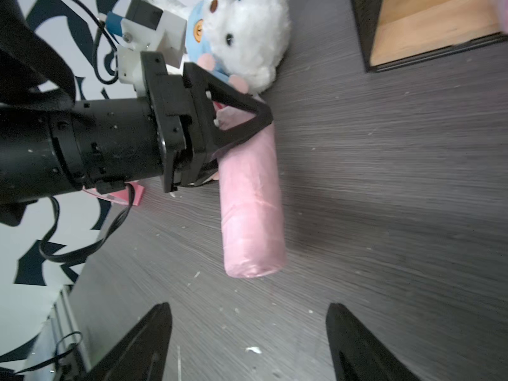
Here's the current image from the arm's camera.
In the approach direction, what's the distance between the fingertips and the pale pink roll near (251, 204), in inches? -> It's 3.0 inches.
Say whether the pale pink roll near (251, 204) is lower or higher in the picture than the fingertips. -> In the picture, the pale pink roll near (251, 204) appears higher than the fingertips.
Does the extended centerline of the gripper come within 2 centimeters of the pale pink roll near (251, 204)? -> yes
